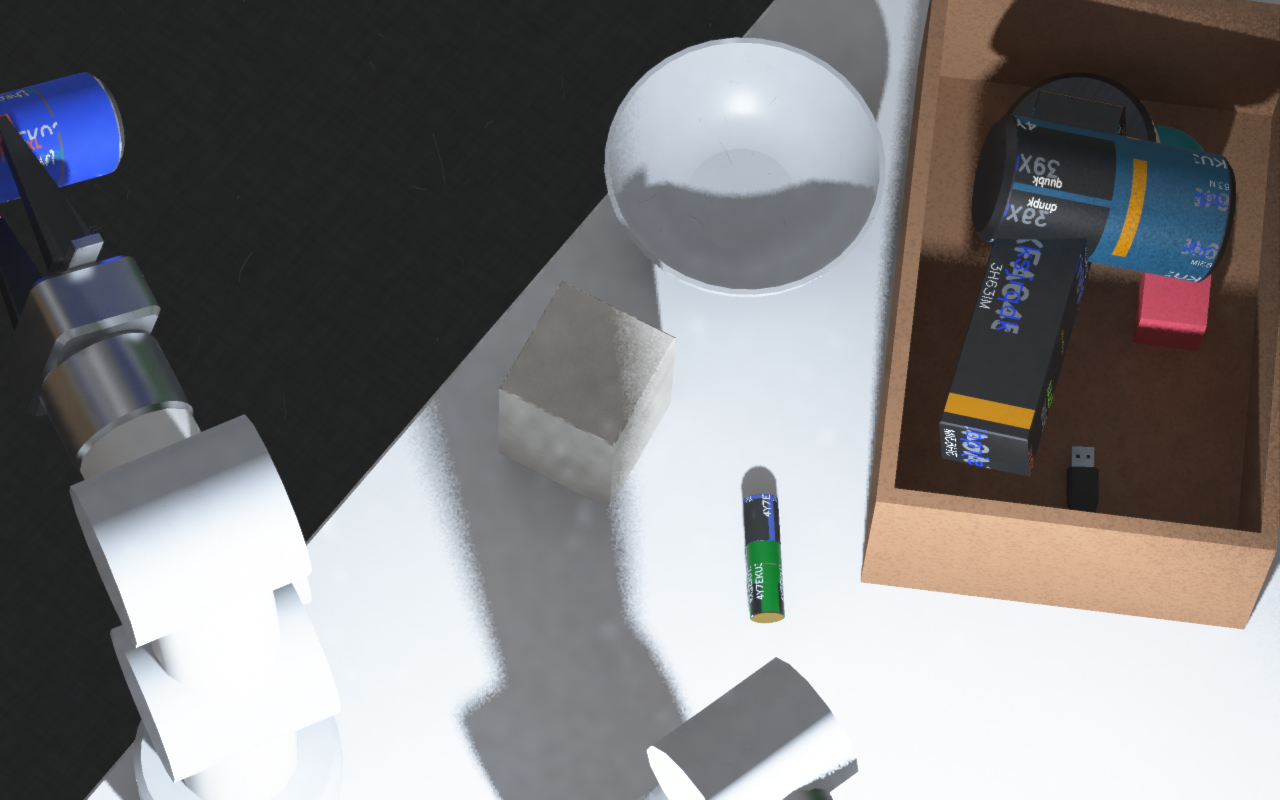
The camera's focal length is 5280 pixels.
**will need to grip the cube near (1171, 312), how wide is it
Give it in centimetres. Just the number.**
4

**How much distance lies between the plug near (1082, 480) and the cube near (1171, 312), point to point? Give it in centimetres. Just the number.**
10

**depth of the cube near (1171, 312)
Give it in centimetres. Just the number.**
275

